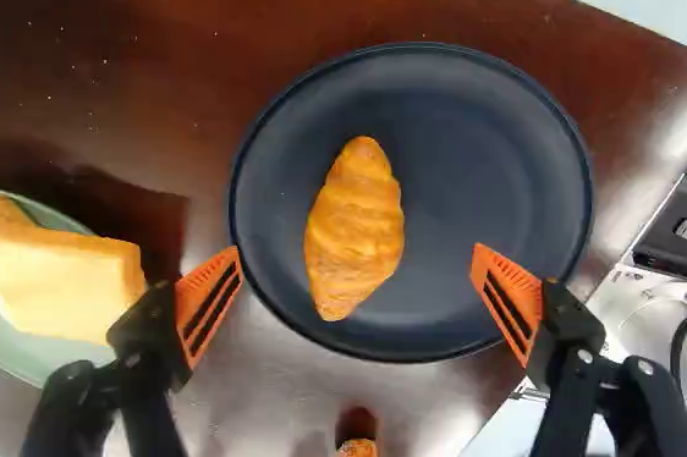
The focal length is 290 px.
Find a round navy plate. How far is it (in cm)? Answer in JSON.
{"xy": [493, 160], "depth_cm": 19.4}
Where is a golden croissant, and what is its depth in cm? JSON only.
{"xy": [357, 226], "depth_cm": 17.6}
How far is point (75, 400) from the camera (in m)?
0.091
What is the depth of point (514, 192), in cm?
20.2
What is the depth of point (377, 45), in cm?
16.5
